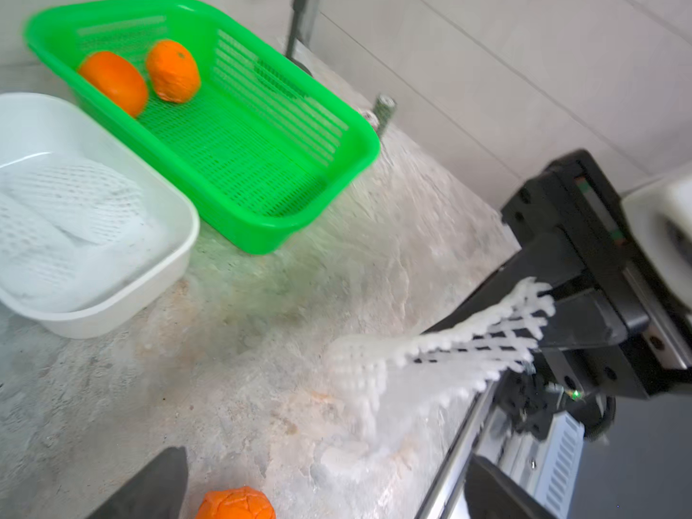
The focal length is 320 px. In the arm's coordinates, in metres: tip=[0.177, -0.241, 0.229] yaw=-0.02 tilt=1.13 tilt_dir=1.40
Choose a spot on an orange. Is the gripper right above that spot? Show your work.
Orange: pixel (235, 516)
Where the gripper would land: (253, 498)
Error right in the picture ≈ -0.011 m
Error up in the picture ≈ -0.010 m
Picture right, in the arm's axes = (cos(yaw), sin(yaw)) = (cos(-0.02), sin(-0.02)) = (1.000, -0.020)
Picture up, in the arm's axes = (-sin(yaw), cos(yaw)) = (0.020, 1.000)
Move = error right × picture right + error up × picture up = -0.011 × (1.000, -0.020) + (-0.010) × (0.020, 1.000) = (-0.011, -0.010) m
Target = tip + move = (0.177, -0.241) + (-0.011, -0.010) = (0.166, -0.251) m
Distance to move = √((-0.011)² + (-0.010)²) = 0.015 m
Lined up (within 0.02 m)? 0.015 < 0.02, so yes
